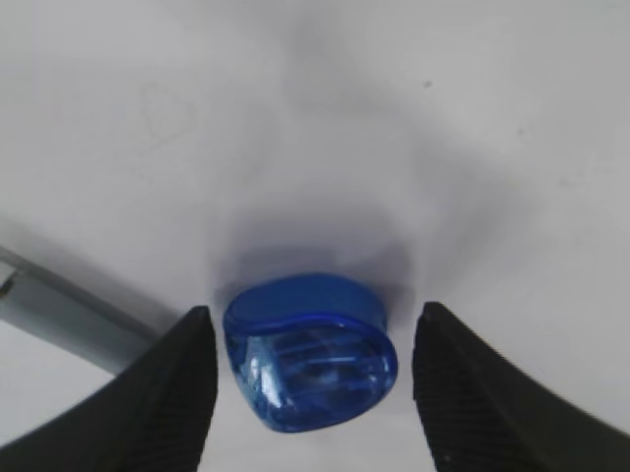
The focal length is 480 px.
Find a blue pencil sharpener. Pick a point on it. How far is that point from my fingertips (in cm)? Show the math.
Where the fingertips would meet: pixel (312, 318), depth ~ 12.1 cm
Blue pencil sharpener: pixel (307, 348), depth ~ 10.5 cm
Forward = object depth - fingertip depth = 10.5 - 12.1 = -1.6 cm
Right of the fingertips ~ -0.1 cm
Down from the fingertips ~ 0.3 cm
Distance = sqrt(forward**2 + right**2 + down**2) = sqrt((-1.6)**2 + (-0.1)**2 + 0.3**2) = 1.6 cm
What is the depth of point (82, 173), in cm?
11.0
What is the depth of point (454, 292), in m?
0.126
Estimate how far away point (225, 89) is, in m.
0.102
